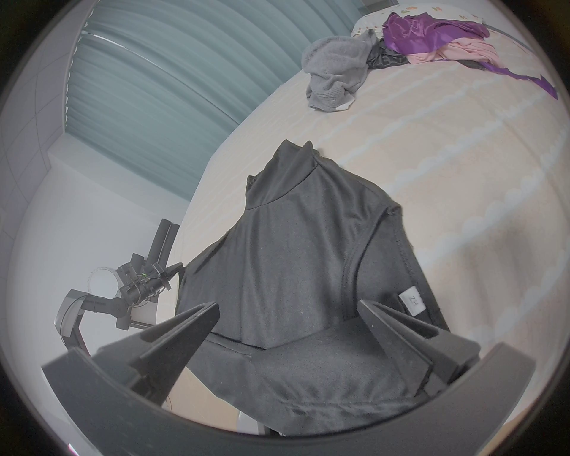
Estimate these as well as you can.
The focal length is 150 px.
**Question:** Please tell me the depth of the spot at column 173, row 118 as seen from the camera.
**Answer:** 1.154 metres

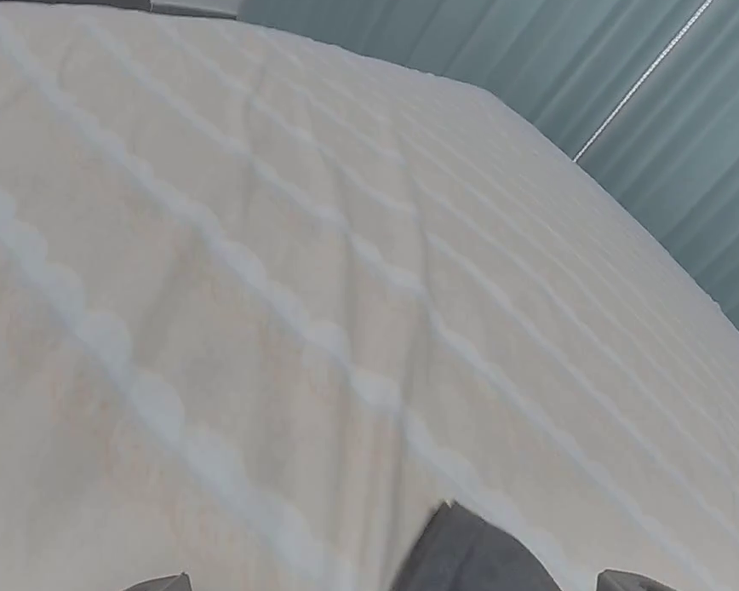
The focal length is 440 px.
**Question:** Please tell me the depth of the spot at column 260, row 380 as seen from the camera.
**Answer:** 0.166 metres

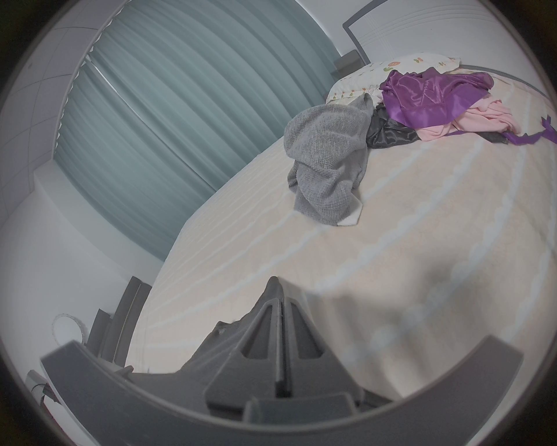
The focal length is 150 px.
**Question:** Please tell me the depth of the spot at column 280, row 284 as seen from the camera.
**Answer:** 0.185 metres

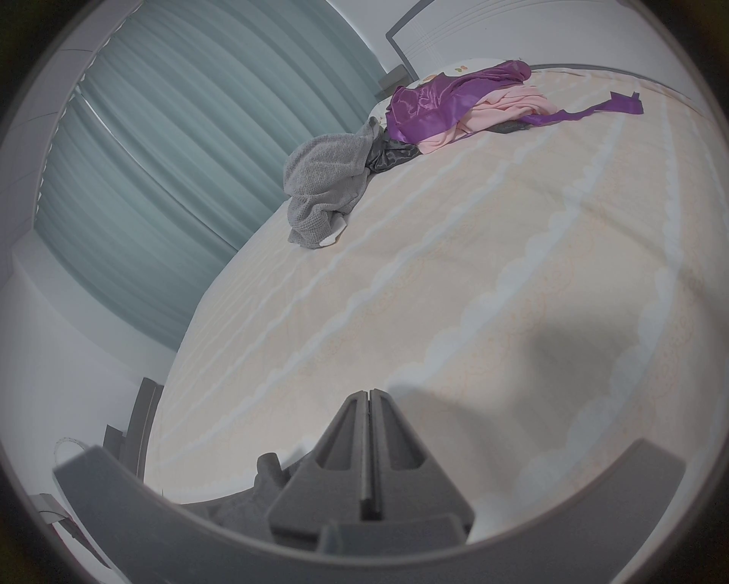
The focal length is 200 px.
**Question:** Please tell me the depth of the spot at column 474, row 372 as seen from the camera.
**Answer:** 0.084 metres

